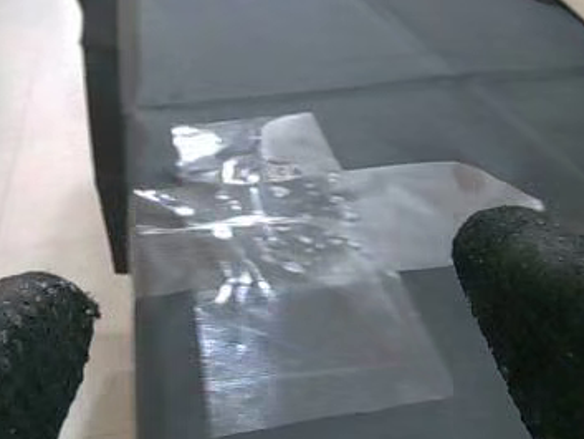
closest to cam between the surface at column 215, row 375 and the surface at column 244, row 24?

The surface at column 215, row 375.

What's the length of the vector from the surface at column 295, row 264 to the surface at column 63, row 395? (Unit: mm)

Approx. 111 mm.

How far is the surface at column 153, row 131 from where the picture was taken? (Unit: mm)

Approx. 274 mm.

